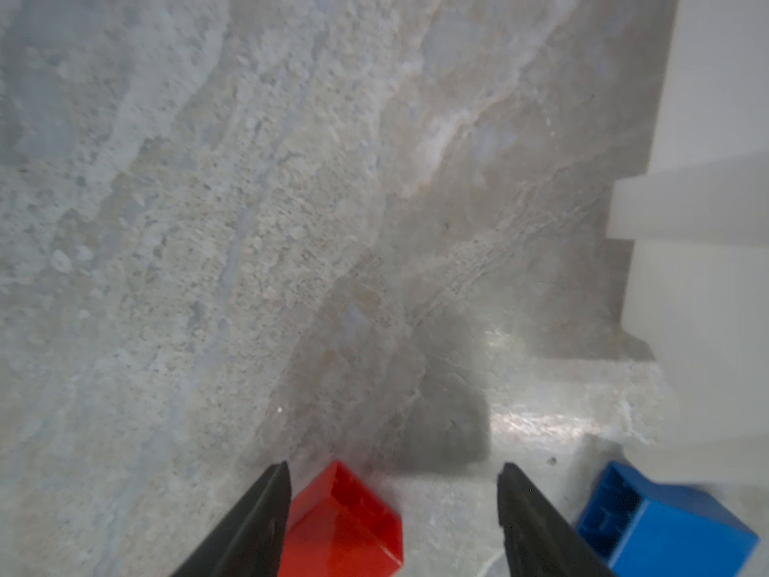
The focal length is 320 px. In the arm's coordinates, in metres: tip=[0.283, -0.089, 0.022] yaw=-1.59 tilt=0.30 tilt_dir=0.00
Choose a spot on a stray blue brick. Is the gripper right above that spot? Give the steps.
Stray blue brick: pixel (658, 530)
Where the gripper would land: (395, 453)
Error right in the picture ≈ 0.074 m
Error up in the picture ≈ -0.012 m
Picture right, in the arm's axes = (cos(yaw), sin(yaw)) = (cos(-1.59), sin(-1.59)) = (-0.019, -1.000)
Picture up, in the arm's axes = (-sin(yaw), cos(yaw)) = (1.000, -0.019)
Move = error right × picture right + error up × picture up = 0.074 × (-0.019, -1.000) + (-0.012) × (1.000, -0.019) = (-0.013, -0.074) m
Goal = tip + move = (0.283, -0.089) + (-0.013, -0.074) = (0.270, -0.163) m
Length of the move = √((-0.013)² + (-0.074)²) = 0.075 m
Lined up (within 0.02 m)? 0.075 ≥ 0.02, so no
